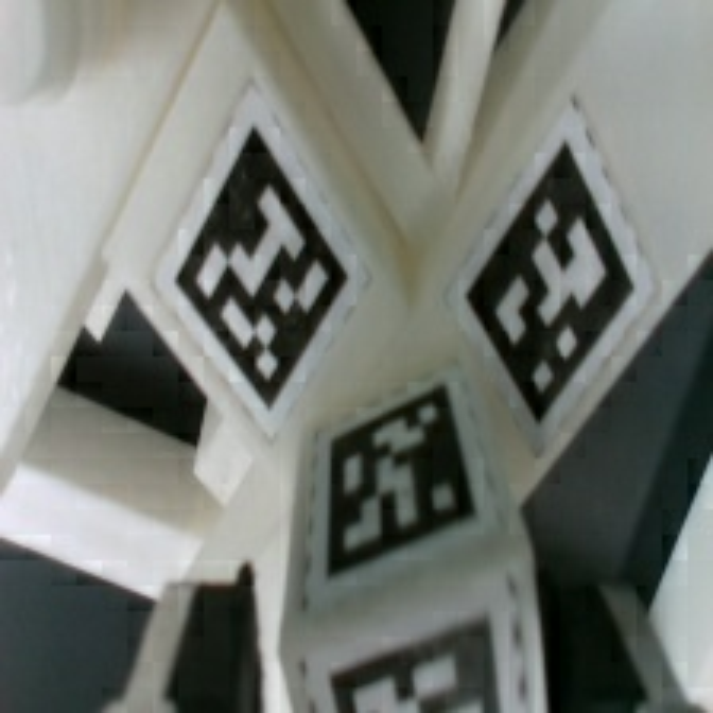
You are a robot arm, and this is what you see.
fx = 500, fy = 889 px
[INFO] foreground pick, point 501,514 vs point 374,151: point 501,514
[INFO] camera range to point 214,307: 8.2 centimetres
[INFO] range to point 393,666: 6.1 centimetres
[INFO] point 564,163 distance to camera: 7.8 centimetres
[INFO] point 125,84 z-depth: 7.2 centimetres
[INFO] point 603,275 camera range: 8.2 centimetres
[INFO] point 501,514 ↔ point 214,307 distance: 4.8 centimetres
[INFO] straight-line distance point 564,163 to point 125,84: 6.5 centimetres
